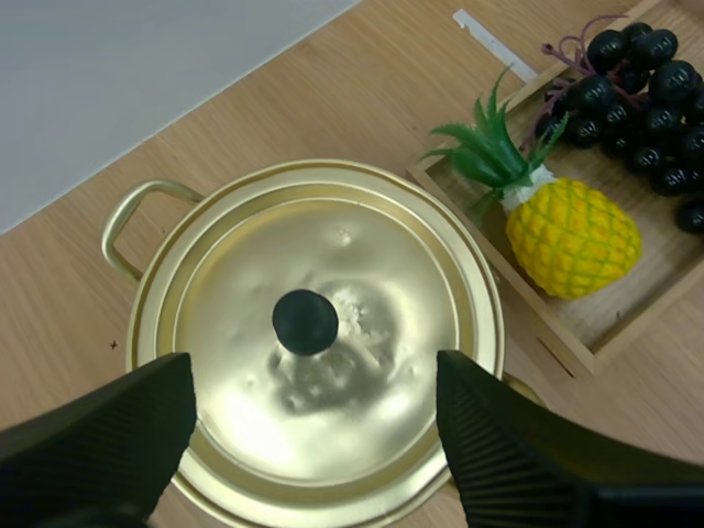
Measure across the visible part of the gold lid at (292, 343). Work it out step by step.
Actual span: about 16.9 cm
Edge pixels: (127, 343), (502, 343)
Apparent span = 502 - 127 = 375 px
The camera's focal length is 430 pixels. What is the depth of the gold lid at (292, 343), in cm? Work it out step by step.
Distance from the camera = focal length * actual span / apparent span = 430 * 16.9 / 375 = 19.4 cm
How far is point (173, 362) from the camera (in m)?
0.109
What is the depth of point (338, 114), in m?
0.311
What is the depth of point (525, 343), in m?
0.260
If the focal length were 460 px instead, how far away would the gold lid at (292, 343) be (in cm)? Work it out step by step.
Distance from the camera = focal length * actual span / apparent span = 460 * 16.9 / 375 = 20.7 cm
